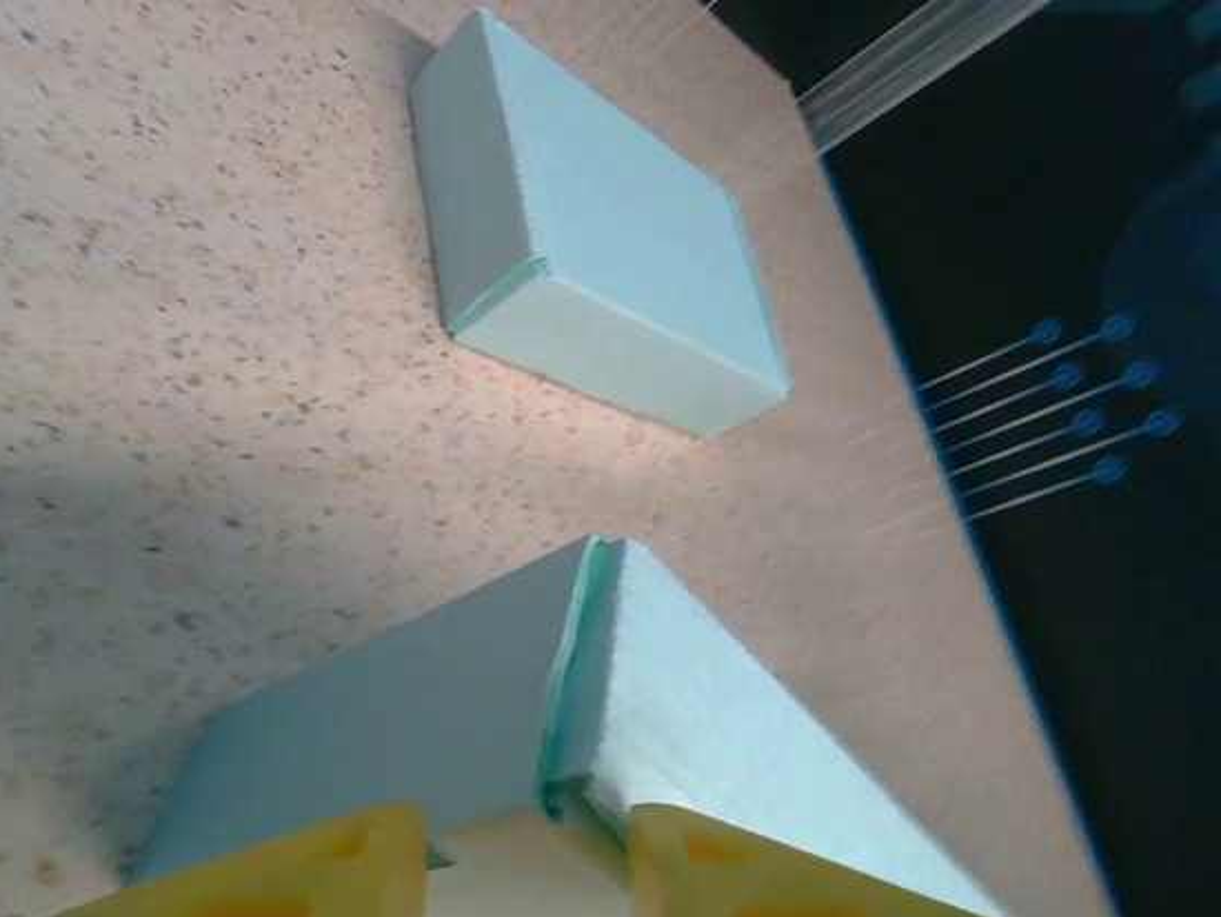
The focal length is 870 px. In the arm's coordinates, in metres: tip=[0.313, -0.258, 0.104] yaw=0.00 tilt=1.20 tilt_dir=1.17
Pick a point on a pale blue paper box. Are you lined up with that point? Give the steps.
Pale blue paper box: pixel (469, 691)
Where the gripper would land, going straight down: (522, 849)
Gap right in the picture ~ 0.000 m
Gap up in the picture ~ 0.020 m
Picture right, in the arm's axes = (cos(yaw), sin(yaw)) = (cos(0.00), sin(0.00)) = (1.000, 0.000)
Picture up, in the arm's axes = (-sin(yaw), cos(yaw)) = (0.000, 1.000)
Move = gap right * picture right + gap up * picture up = 0.000 * (1.000, 0.000) + 0.020 * (0.000, 1.000) = (0.000, 0.020) m
New position = tip + move = (0.313, -0.258) + (0.000, 0.020) = (0.313, -0.238) m
Length of the move = sqrt(0.000**2 + 0.020**2) = 0.02000 m
Lined up (within 0.02 m)? 0.02000 >= 0.02, so no
